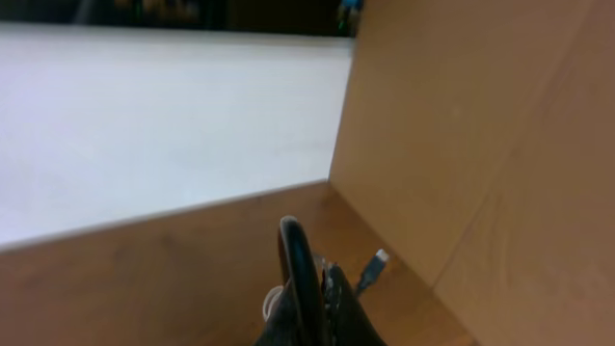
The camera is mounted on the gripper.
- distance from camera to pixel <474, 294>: 0.62 metres
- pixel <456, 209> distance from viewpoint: 0.62 metres
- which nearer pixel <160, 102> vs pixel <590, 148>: pixel <590, 148>
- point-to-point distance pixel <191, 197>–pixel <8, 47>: 0.40 metres
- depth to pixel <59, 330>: 0.53 metres
